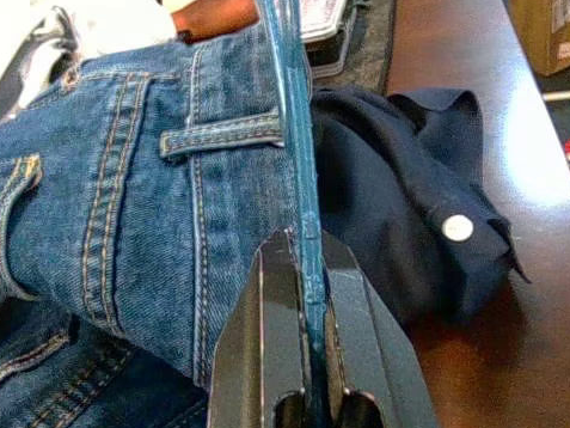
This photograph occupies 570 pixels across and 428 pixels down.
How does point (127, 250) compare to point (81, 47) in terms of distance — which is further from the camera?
point (81, 47)

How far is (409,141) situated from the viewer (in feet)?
0.841

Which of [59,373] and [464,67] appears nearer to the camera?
[59,373]

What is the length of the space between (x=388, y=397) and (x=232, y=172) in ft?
0.331

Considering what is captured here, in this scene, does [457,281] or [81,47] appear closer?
[457,281]

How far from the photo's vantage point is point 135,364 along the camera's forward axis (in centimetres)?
21.7

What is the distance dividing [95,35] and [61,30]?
0.084ft

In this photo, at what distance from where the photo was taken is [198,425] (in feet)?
0.694

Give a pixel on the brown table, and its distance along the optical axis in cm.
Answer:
[521,295], 25.4 cm

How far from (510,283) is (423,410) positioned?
0.710ft

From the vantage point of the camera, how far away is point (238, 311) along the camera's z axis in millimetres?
79

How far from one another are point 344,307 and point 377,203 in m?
0.155

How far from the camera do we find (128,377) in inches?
8.43

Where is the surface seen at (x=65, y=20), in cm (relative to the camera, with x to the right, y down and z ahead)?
(-16.5, -14.5, 34.7)

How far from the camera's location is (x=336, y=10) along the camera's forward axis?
0.460 m

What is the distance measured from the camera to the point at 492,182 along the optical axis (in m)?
0.322

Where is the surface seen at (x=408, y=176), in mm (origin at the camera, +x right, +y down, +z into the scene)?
(60, -19, 241)

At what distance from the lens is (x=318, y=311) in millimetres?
81
